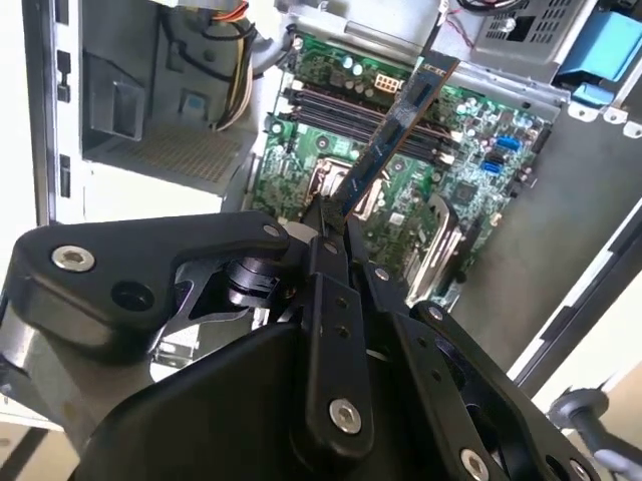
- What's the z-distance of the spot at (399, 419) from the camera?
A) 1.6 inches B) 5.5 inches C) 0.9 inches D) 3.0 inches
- D)
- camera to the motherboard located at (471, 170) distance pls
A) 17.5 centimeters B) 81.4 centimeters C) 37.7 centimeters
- C)
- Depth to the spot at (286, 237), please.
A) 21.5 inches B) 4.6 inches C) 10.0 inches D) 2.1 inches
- B)
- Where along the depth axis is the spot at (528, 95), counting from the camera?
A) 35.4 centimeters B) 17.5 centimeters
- A)
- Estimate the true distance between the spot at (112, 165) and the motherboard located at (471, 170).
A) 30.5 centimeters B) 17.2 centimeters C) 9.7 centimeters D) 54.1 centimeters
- A)
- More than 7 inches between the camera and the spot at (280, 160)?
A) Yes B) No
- A)
